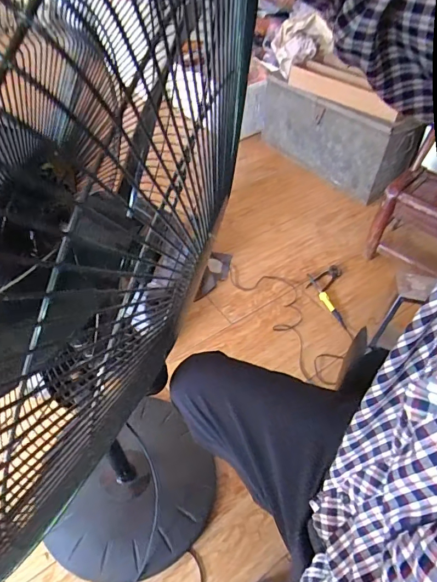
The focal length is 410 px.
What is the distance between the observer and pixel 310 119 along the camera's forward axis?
148.1 centimetres

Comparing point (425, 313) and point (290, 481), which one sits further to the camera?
point (290, 481)

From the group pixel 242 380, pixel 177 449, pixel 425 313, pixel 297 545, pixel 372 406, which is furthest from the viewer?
pixel 177 449

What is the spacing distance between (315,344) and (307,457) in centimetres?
66.0

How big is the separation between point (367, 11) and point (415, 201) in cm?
92.8

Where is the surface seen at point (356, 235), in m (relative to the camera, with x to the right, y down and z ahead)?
(0.465, -0.188, 1.378)

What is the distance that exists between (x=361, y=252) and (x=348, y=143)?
14.24 inches

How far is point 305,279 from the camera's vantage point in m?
1.337

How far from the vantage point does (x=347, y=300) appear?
1.252 meters

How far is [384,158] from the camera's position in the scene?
1.263 meters

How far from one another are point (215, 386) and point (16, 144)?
0.515 meters

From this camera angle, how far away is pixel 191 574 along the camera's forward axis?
0.857 metres

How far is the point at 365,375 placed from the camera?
24.37 inches

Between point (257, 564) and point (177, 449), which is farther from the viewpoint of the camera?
point (177, 449)

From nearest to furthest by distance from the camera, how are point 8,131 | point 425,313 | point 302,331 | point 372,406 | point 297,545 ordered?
point 8,131 < point 425,313 < point 372,406 < point 297,545 < point 302,331

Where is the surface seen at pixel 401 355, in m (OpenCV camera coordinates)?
(0.143, 0.051, 0.317)

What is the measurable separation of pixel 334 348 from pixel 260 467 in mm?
664

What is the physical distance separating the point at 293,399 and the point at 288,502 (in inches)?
6.05

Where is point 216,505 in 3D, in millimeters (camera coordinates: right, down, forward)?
(-5, 502, 948)

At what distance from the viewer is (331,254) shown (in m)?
1.368

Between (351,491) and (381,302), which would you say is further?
(381,302)

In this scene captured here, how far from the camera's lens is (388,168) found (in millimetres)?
1309

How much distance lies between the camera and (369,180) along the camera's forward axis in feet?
4.486
